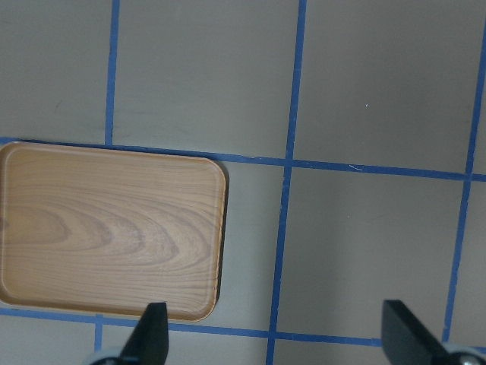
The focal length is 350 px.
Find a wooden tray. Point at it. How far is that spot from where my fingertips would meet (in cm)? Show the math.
Where the fingertips would meet: at (272, 310), depth: about 16.0 cm
Wooden tray: at (108, 231), depth: about 48.4 cm
Ahead = object depth - fingertip depth = 48.4 - 16.0 = 32.4 cm
Right of the fingertips: about -19.9 cm
Down from the fingertips: about 0.8 cm
Total distance = sqrt(ahead^2 + right^2 + down^2) = sqrt(32.4^2 + (-19.9)^2 + 0.8^2) = 38.0 cm
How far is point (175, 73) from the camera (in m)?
0.47
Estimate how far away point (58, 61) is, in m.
0.47
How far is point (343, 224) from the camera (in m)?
0.48
